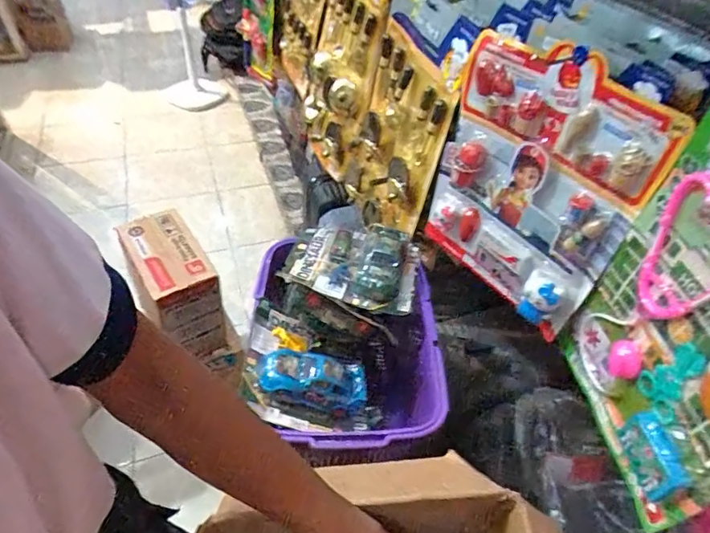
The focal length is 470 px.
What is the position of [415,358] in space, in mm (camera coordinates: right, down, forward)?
(99, 151, 767)

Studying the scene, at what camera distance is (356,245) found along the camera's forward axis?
2.793ft

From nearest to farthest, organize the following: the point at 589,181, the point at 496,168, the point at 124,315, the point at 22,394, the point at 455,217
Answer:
the point at 22,394, the point at 124,315, the point at 589,181, the point at 496,168, the point at 455,217

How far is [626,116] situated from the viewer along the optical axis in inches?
20.50

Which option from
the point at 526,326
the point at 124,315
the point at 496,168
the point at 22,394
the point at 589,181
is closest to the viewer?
the point at 22,394

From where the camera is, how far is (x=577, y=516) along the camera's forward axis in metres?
0.898

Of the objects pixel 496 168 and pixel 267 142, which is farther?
pixel 267 142

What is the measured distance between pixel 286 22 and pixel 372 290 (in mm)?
1016

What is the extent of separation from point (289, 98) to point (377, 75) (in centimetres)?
124.5

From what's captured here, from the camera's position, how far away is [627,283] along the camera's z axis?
0.575 m

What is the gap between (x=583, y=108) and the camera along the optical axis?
56.1 cm

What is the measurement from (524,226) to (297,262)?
0.376 metres

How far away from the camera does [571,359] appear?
0.707 meters

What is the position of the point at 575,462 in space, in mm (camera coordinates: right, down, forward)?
(425, 378, 901)

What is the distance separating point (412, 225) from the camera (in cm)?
96.3

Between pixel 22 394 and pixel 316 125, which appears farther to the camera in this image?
pixel 316 125

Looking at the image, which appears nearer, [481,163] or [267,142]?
[481,163]

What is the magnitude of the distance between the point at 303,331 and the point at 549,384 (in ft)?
2.009

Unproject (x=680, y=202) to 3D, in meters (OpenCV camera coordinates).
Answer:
(0.342, -0.067, 0.491)

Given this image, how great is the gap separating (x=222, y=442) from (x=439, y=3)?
2.261 feet

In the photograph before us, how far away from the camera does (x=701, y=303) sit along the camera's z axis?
47.5 centimetres

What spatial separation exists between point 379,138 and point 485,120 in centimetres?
29.2

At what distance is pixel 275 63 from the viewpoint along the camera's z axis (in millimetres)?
1812
